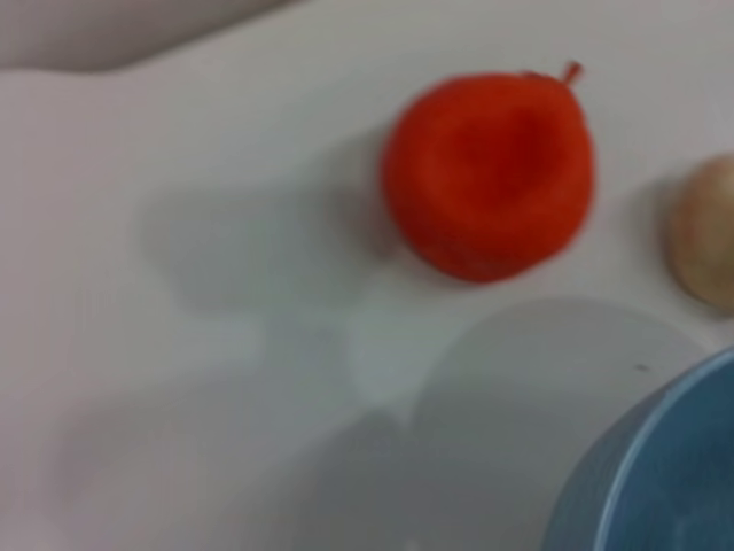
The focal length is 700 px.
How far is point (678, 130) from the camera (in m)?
0.323
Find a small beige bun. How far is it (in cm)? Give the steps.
Location: (705, 230)
Opposite edges: (697, 167), (697, 299)
Apparent span = 299 - 167 = 132 px
Physical span ≈ 5.4 cm
Depth = focal length · physical span / apparent span = 700 · 5.4 / 132 = 28.6 cm
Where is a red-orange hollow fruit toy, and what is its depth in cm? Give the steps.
Location: (490, 172)
Opposite edges: (381, 189), (593, 166)
Apparent span = √((593 - 381)² + (189 - 166)²) = 213 px
Physical span ≈ 7.8 cm
Depth = focal length · physical span / apparent span = 700 · 7.8 / 213 = 25.6 cm
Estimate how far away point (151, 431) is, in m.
0.260
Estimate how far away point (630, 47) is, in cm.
33.6
